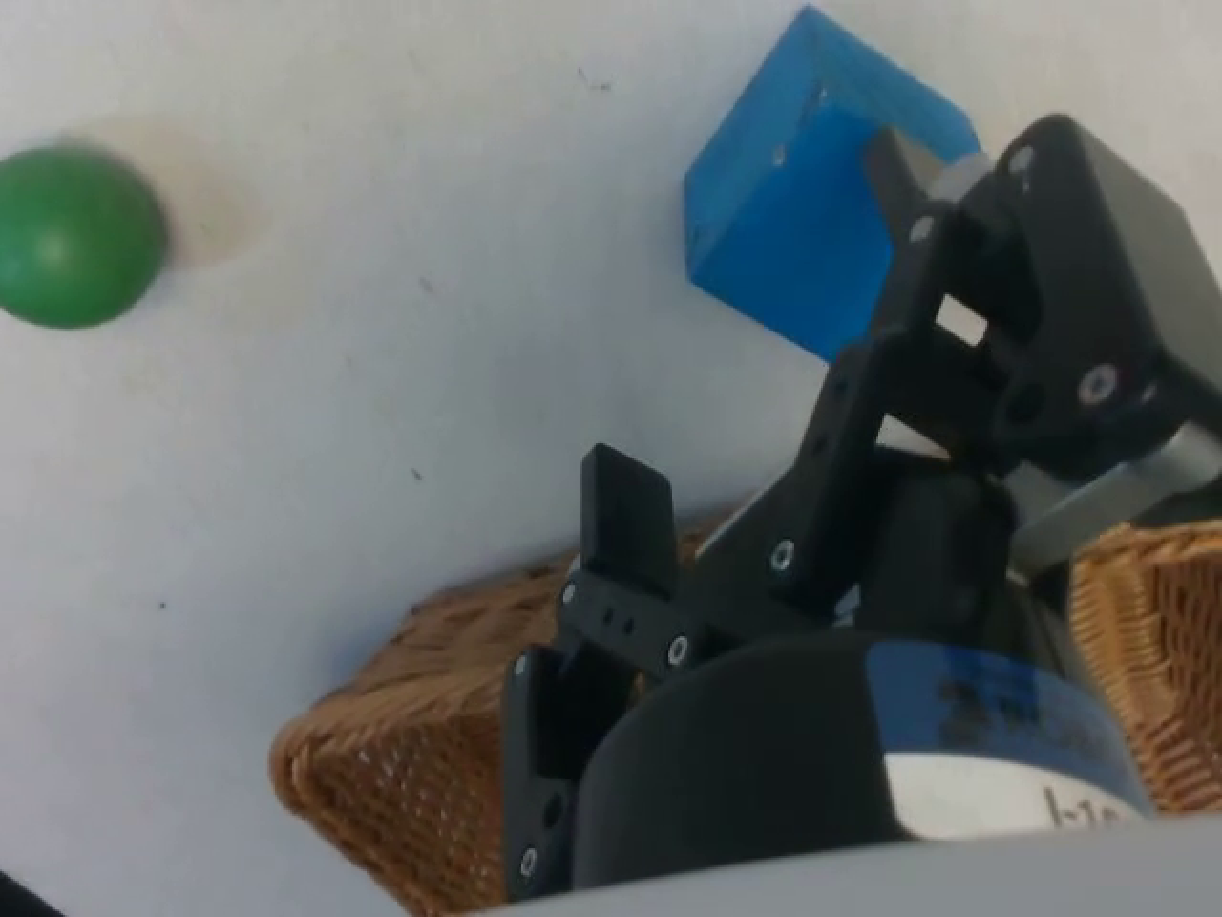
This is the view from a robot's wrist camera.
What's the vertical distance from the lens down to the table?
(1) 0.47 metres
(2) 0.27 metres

(2)

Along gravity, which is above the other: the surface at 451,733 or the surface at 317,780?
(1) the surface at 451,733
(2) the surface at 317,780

(2)

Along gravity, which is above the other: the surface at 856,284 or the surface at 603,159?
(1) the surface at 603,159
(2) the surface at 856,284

(2)

